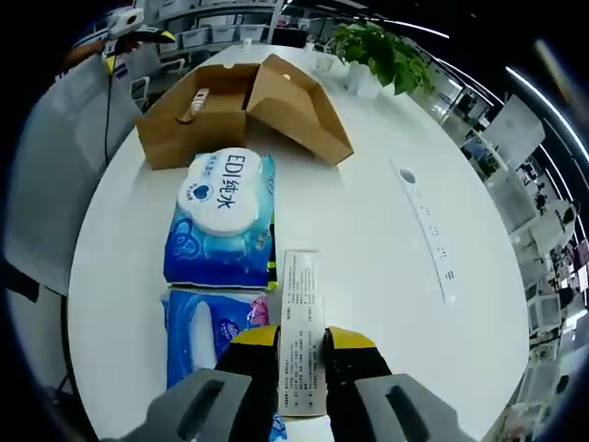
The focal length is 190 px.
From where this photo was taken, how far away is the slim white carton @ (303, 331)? 10.3cm
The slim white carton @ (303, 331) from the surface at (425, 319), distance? 20.8cm
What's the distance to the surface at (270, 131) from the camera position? 31.1cm
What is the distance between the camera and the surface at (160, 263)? 17.1cm
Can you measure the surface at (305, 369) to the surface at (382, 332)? 14.5cm
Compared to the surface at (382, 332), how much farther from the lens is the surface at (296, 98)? 13.4cm
